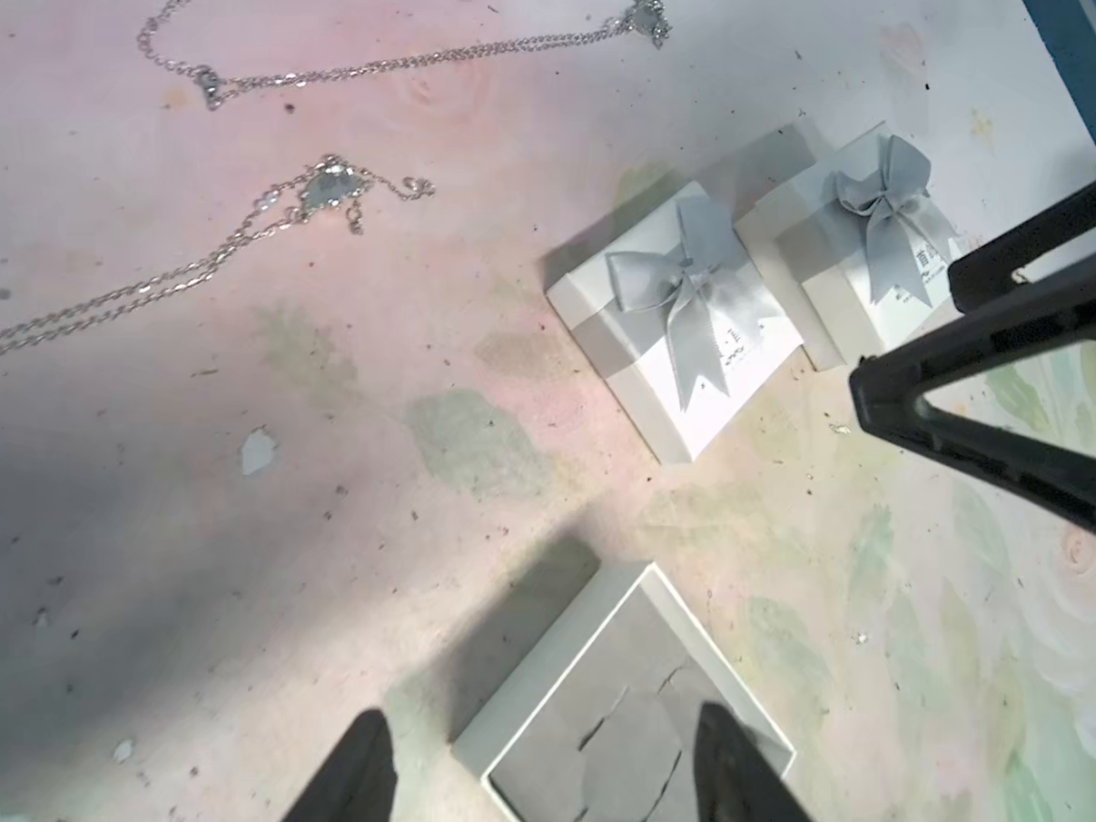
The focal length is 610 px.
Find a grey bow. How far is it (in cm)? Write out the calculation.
Pixel: (890, 198)
Edge pixels: (880, 165), (925, 302)
Apparent span = √((925 - 880)² + (302 - 165)²) = 144 px
Physical span ≈ 5.5 cm
Depth = focal length × physical span / apparent span = 610 × 5.5 / 144 = 23.3 cm
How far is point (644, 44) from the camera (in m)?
0.270
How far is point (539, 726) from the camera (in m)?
0.184
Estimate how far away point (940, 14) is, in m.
0.377
